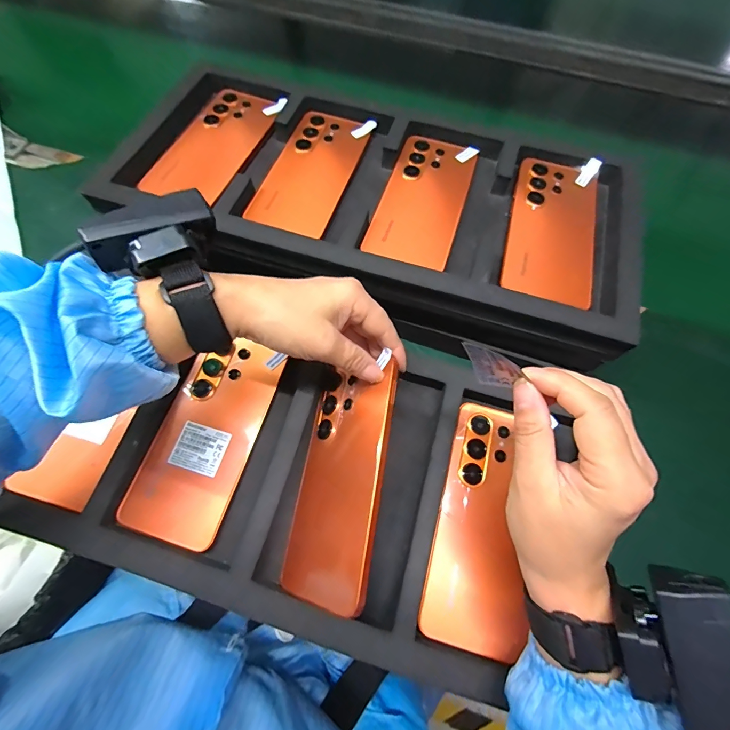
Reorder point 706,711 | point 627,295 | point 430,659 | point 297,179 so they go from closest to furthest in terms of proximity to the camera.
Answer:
point 706,711, point 430,659, point 627,295, point 297,179

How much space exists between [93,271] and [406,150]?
1.026ft

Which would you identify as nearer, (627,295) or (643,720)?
(643,720)

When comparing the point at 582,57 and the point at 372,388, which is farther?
the point at 582,57

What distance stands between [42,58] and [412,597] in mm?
1157

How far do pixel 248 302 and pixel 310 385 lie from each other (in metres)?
0.106

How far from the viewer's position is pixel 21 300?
160mm

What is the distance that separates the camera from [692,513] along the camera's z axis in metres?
0.736

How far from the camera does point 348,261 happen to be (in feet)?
1.023

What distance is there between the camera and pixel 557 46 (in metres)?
0.628

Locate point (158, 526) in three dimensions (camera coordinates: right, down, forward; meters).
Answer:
(-0.153, 0.120, 0.278)

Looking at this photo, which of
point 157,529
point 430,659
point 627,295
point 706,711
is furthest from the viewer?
point 627,295

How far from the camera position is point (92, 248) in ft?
0.675

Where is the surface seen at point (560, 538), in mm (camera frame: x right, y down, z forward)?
(95, 85, 183)

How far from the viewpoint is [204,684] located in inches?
8.50

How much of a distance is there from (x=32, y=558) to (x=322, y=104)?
2.099 feet

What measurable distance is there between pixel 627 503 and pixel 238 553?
9.48 inches

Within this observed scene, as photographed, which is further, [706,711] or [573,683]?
[573,683]

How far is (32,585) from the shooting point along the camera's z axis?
44.0cm

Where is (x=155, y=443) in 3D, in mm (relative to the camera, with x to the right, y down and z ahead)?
(-168, 63, 301)

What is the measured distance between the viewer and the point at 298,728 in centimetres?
22.2

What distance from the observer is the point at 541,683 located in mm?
203

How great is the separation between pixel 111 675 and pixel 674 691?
281mm
